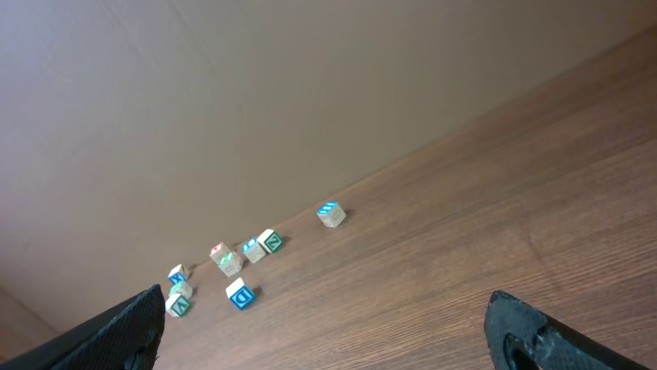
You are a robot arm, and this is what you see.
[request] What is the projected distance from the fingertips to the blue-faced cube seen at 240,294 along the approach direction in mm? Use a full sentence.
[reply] Looking down the gripper's axis, the fingertips are behind the blue-faced cube seen at 240,294 by 310 millimetres.
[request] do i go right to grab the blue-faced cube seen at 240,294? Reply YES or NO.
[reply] NO
